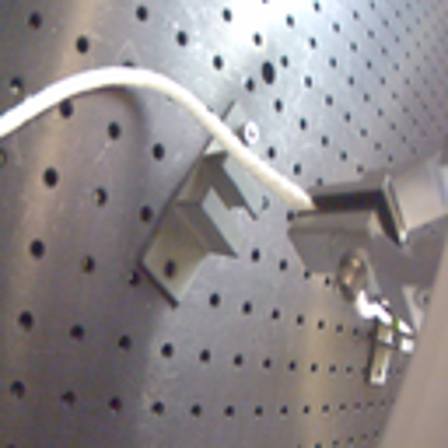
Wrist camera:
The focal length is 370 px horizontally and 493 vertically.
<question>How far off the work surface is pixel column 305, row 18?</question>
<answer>0.0 centimeters</answer>
